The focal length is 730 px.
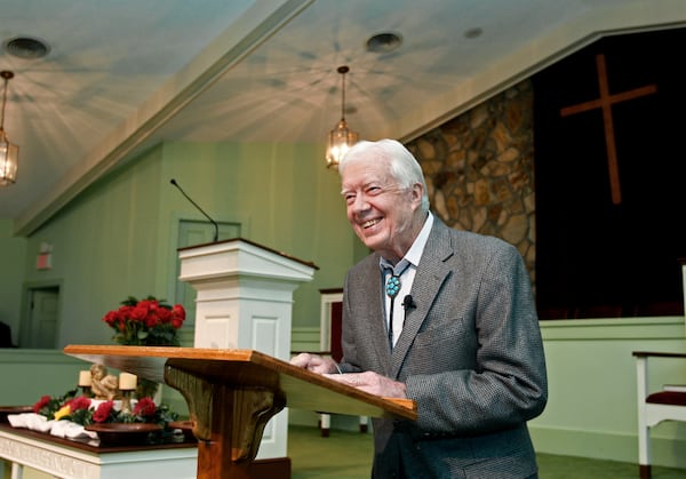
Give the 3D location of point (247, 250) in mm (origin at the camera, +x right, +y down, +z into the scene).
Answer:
(-449, 54, 3457)

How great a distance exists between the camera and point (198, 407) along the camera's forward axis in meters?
1.12

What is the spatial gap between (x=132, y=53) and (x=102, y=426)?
4.35 meters

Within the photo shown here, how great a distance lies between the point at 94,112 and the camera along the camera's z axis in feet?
24.2

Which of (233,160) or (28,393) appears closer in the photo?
(28,393)

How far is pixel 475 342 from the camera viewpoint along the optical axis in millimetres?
1269

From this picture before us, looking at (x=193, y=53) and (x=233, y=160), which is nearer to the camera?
(x=193, y=53)

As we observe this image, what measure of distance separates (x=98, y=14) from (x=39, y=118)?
234 centimetres

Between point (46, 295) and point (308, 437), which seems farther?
point (46, 295)

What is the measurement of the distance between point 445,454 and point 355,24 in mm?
5226

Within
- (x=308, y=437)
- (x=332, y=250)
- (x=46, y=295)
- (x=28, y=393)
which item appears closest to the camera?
(x=308, y=437)

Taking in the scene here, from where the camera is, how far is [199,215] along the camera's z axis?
327 inches

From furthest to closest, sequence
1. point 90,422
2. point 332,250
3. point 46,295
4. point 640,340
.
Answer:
point 46,295
point 332,250
point 640,340
point 90,422

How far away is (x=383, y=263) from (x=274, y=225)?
7.10m

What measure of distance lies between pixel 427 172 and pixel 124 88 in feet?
10.8

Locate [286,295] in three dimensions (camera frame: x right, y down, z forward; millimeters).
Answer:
(-288, 285, 3738)

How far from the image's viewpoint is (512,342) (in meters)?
1.20

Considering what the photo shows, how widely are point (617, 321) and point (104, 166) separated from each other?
584 cm

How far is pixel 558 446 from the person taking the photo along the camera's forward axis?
202 inches

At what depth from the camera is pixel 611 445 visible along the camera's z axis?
4.87 m

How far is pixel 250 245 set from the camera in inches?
136

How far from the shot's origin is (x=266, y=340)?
362 cm

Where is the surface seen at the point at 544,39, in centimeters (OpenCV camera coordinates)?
(187, -185, 681)
